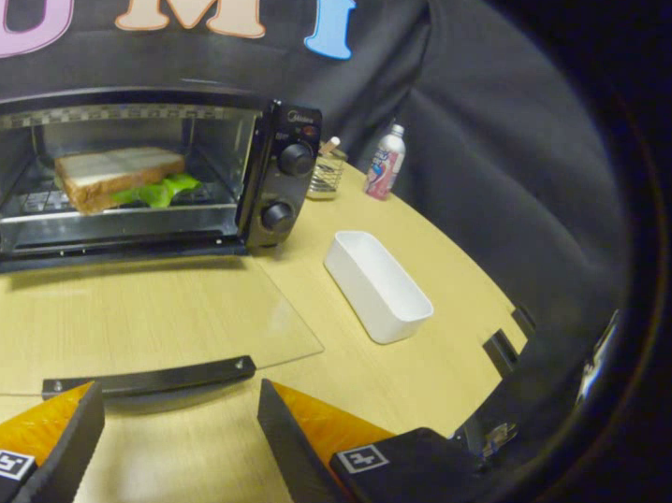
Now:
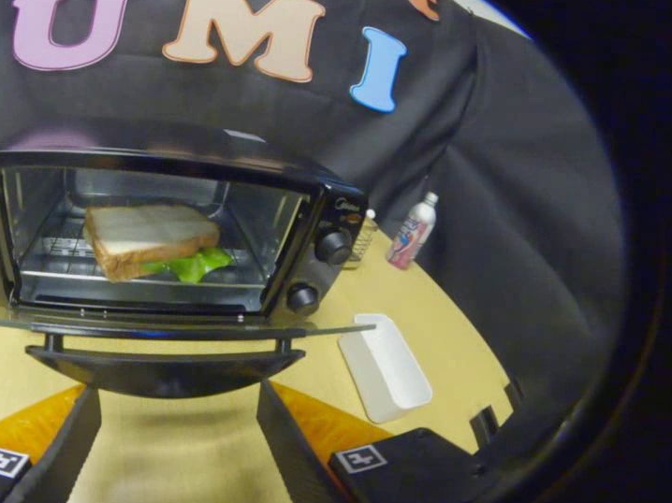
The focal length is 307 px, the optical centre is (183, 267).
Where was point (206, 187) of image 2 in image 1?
[171, 131]
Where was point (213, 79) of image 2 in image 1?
[169, 44]
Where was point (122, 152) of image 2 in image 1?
[81, 92]
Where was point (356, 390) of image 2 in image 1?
[350, 308]
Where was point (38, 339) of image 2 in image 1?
[24, 288]
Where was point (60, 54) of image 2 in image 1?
[17, 40]
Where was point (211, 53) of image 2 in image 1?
[163, 20]
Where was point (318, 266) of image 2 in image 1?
[285, 180]
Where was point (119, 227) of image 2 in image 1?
[87, 167]
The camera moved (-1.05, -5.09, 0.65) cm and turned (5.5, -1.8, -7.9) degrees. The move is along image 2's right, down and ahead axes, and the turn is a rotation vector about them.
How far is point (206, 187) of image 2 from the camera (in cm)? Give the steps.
In image 1: (171, 131)
Lens distortion: too large to triangulate
Depth by eye ≈ 43.2 cm
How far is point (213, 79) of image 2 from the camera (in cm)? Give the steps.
In image 1: (169, 44)
Lens distortion: too large to triangulate
Depth by eye ≈ 55.5 cm
